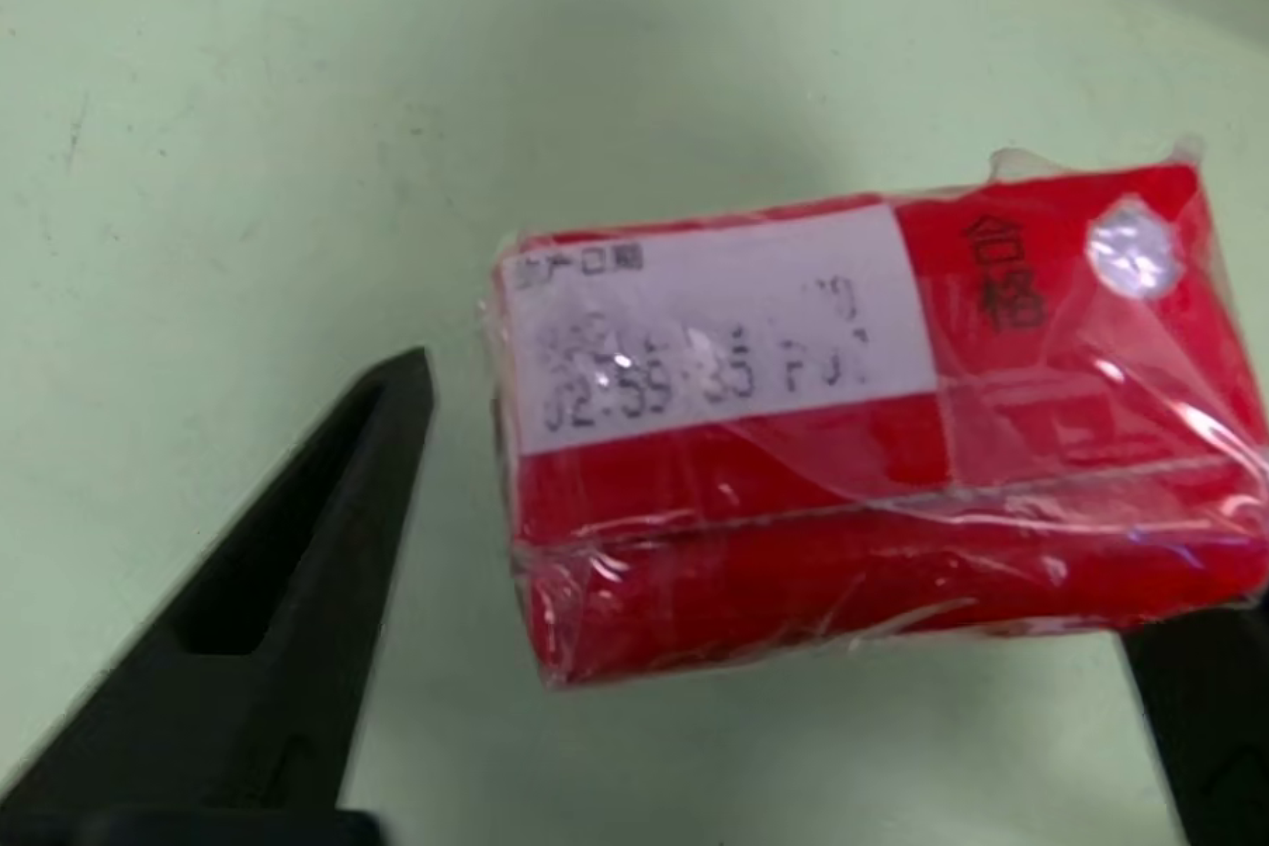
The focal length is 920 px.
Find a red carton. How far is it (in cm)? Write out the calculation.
Position in the image: (874, 426)
Edge pixels: (503, 467), (1255, 380)
Size in pixels = √((1255 - 503)² + (467 - 380)²) = 757 px
Physical size ≈ 4.6 cm
Depth = focal length × physical size / size in pixels = 920 × 4.6 / 757 = 5.6 cm
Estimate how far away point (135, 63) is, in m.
0.152
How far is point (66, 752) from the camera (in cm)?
6.3
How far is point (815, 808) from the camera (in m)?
0.139
